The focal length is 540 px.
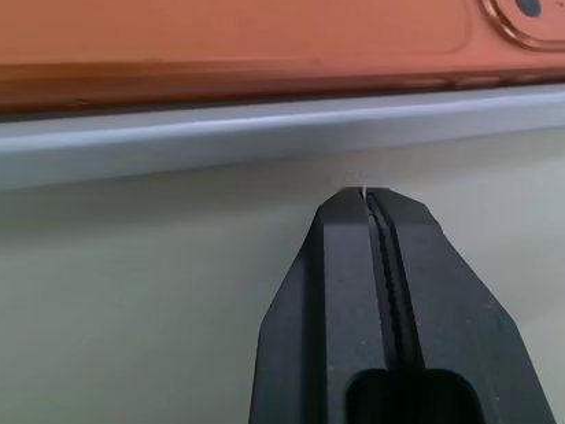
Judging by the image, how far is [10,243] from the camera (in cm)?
8.7

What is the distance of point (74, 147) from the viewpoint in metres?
0.078

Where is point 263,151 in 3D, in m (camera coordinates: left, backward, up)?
(0.003, -0.097, 0.011)

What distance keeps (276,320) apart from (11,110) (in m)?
0.046

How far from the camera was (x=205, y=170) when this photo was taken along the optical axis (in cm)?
9.6

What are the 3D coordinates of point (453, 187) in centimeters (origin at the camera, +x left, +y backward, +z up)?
(-3.7, -11.6, 0.5)

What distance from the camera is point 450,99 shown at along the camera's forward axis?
4.00 inches

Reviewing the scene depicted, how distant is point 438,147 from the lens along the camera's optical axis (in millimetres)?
117

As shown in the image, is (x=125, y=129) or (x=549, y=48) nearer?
(x=125, y=129)

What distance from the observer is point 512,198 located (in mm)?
120

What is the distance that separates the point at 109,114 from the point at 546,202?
0.097 metres

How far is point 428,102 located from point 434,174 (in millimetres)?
20

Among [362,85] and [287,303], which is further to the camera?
[362,85]

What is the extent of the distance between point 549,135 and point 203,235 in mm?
89

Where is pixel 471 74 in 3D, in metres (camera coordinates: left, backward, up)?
(-0.036, -0.101, 0.026)

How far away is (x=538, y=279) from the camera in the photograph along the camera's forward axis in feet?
0.379

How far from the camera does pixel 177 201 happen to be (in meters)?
0.094

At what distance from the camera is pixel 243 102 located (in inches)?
3.41

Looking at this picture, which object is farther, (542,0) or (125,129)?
(542,0)

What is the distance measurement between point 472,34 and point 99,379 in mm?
89

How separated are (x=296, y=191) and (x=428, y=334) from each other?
0.154ft
